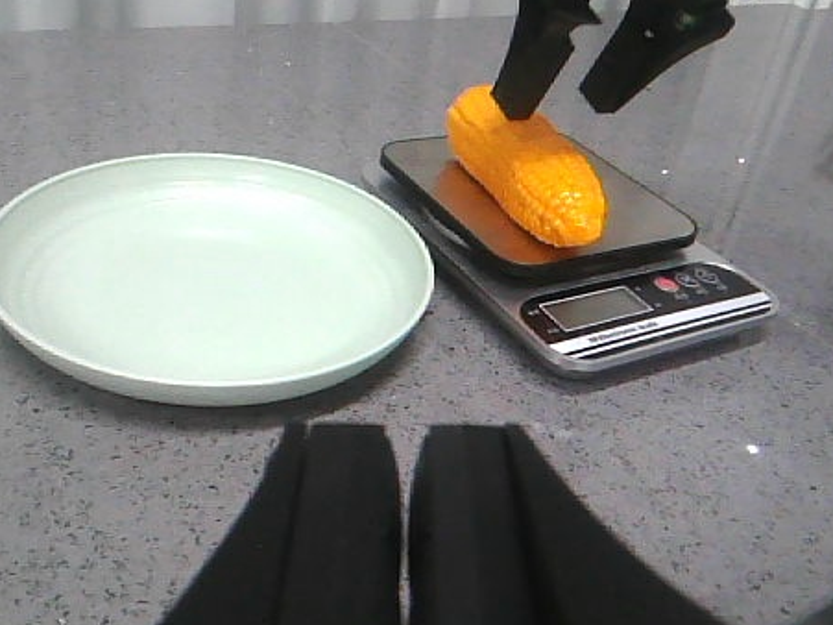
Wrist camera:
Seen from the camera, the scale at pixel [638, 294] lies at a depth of 440 mm.
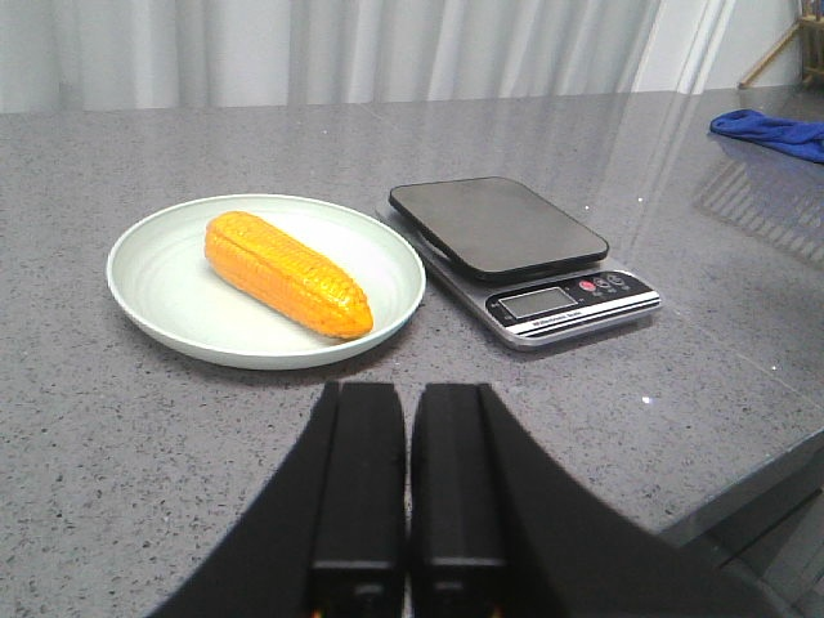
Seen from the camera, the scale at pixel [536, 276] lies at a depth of 448 mm.
